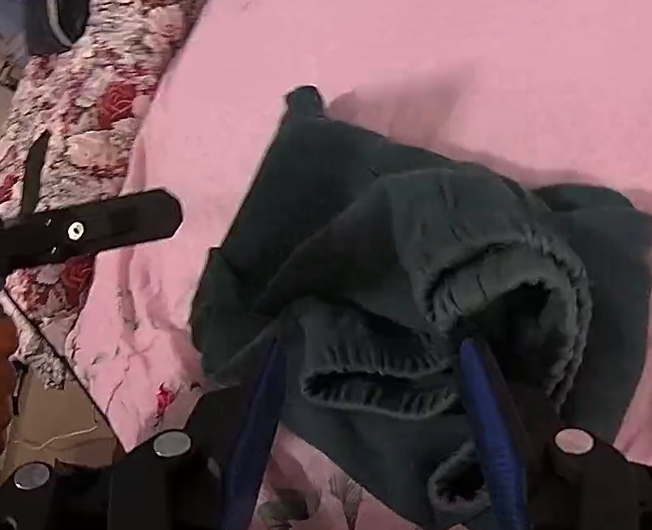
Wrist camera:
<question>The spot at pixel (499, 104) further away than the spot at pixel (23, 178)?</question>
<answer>No</answer>
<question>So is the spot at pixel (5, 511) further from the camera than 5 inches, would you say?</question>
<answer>No</answer>
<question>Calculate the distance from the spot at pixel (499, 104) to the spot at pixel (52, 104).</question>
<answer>32.6 inches</answer>
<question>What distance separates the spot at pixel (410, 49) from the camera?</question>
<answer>11.7 inches</answer>
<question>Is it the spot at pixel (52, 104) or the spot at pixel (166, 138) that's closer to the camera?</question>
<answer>The spot at pixel (166, 138)</answer>
